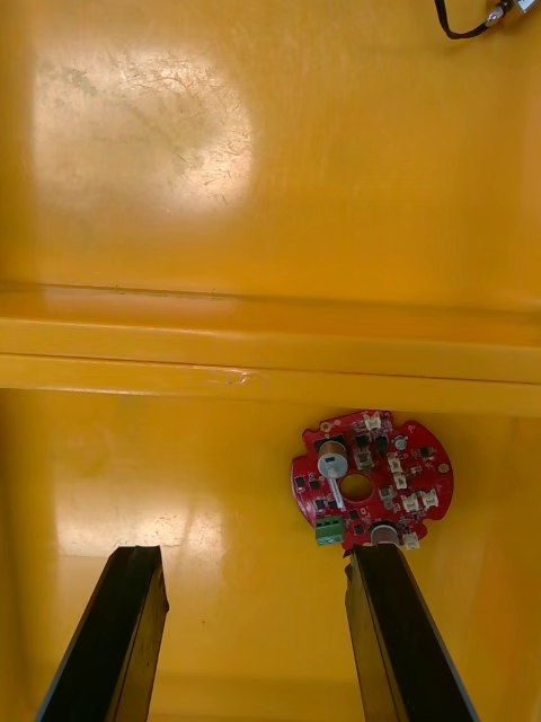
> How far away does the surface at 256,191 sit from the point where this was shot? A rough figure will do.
22 centimetres
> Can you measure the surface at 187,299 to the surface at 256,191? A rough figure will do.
6 centimetres
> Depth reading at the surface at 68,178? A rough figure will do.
22 centimetres
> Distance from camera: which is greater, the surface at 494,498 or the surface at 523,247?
The surface at 494,498
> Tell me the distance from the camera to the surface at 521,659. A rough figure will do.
25 centimetres
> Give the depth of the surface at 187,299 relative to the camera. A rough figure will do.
23 centimetres
